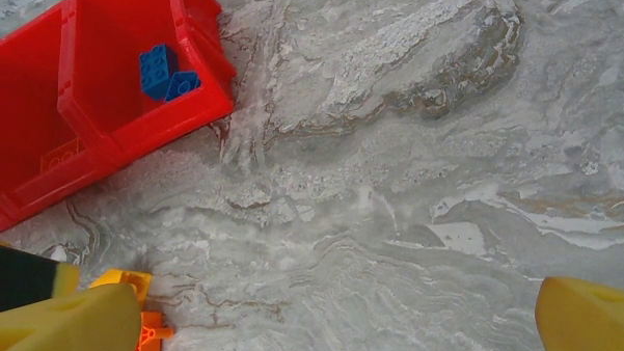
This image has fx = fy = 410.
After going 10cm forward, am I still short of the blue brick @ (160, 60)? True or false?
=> True
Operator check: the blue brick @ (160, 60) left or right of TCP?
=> Left
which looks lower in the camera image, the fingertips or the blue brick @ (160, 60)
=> The fingertips
